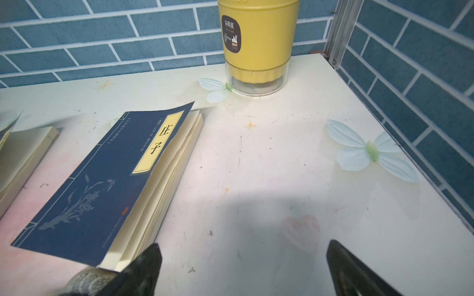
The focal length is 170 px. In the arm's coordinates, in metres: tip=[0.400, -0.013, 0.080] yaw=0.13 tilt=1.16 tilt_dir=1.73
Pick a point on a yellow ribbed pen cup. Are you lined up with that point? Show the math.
Yellow ribbed pen cup: at (257, 23)
Spot straight below the gripper: (241, 264)
Offset right in the image ≈ 0.025 m
Offset up in the image ≈ 0.220 m
Image right, in the arm's axes = (cos(yaw), sin(yaw)) = (cos(0.13), sin(0.13)) = (0.992, 0.130)
Image up, in the arm's axes = (-sin(yaw), cos(yaw)) = (-0.130, 0.992)
Move = offset right × image right + offset up × image up = 0.025 × (0.992, 0.130) + 0.220 × (-0.130, 0.992) = (-0.004, 0.221) m
Target = tip + move = (0.400, -0.013) + (-0.004, 0.221) = (0.396, 0.208) m
Distance to move = √((-0.004)² + 0.221²) = 0.221 m
Lined up (within 0.02 m)? 0.221 ≥ 0.02, so no
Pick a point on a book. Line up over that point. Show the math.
Book: at (97, 223)
Spot straight below the gripper: (241, 264)
Offset right in the image ≈ -0.135 m
Offset up in the image ≈ 0.028 m
Image right, in the arm's axes = (cos(yaw), sin(yaw)) = (cos(0.13), sin(0.13)) = (0.992, 0.130)
Image up, in the arm's axes = (-sin(yaw), cos(yaw)) = (-0.130, 0.992)
Move = offset right × image right + offset up × image up = -0.135 × (0.992, 0.130) + 0.028 × (-0.130, 0.992) = (-0.138, 0.010) m
Target = tip + move = (0.400, -0.013) + (-0.138, 0.010) = (0.262, -0.003) m
Distance to move = √((-0.138)² + 0.010²) = 0.138 m
Lined up before moving (within 0.02 m)? 0.138 ≥ 0.02, so no
